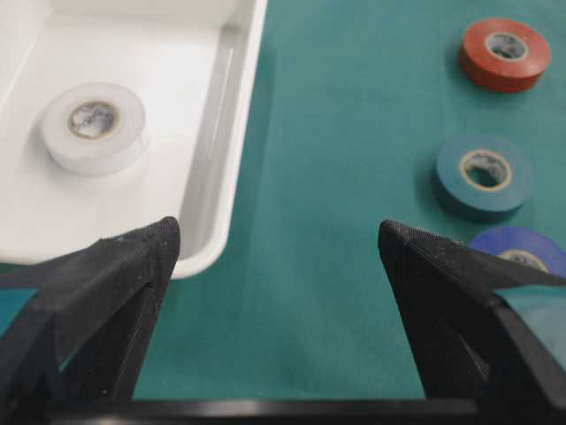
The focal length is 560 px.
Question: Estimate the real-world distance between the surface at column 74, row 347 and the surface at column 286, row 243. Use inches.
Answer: about 11.8 inches

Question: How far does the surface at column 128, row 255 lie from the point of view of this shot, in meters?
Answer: about 0.123 meters

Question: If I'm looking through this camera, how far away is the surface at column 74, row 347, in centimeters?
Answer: about 9.6 centimeters

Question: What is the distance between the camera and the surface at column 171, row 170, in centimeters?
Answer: about 42.4 centimeters

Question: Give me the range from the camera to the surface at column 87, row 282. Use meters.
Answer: about 0.105 meters

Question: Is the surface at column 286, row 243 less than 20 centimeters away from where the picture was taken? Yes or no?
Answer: no

